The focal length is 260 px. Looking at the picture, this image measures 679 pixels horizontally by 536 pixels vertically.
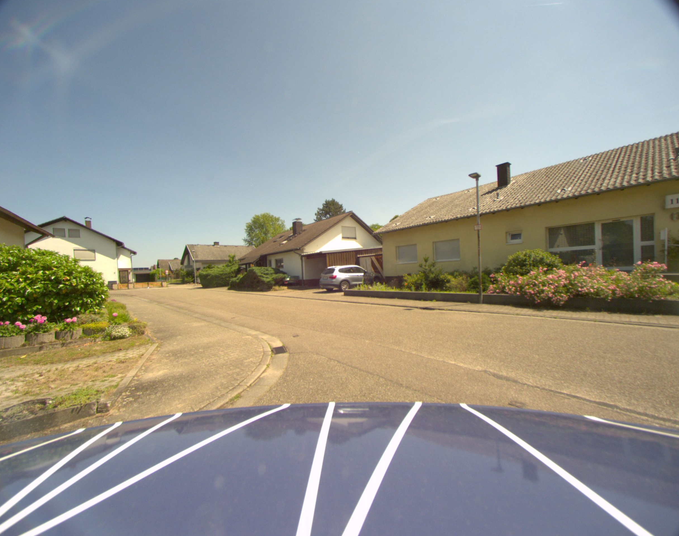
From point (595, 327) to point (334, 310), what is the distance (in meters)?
7.57

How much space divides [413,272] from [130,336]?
48.2 ft

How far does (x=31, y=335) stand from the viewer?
4.80 meters

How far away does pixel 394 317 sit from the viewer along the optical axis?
26.9ft

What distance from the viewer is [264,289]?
67.5 feet

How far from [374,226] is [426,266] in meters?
67.0

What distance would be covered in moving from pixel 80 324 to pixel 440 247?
1574cm

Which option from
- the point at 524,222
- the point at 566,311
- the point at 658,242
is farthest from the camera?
the point at 524,222

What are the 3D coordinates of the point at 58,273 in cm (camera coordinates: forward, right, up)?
(552, -626, -12)

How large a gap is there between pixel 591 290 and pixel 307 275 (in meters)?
17.6

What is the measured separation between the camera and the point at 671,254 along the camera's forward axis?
8.60 metres

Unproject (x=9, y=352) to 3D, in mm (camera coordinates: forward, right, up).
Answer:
(4508, -6096, -1568)

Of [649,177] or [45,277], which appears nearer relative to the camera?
[45,277]

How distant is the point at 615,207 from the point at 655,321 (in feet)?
18.4

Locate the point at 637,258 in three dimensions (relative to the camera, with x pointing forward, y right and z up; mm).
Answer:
(9792, 11019, 328)

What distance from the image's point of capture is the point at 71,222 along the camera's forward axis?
103 feet

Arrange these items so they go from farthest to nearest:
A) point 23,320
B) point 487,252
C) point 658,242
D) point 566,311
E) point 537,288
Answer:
point 487,252 > point 658,242 > point 537,288 > point 566,311 > point 23,320

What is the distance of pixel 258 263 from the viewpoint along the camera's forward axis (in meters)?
30.9

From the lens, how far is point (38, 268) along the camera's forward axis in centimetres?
540

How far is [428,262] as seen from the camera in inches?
629

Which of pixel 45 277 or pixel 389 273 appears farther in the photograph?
pixel 389 273

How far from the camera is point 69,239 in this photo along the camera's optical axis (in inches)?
1241

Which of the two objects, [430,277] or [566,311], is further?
[430,277]
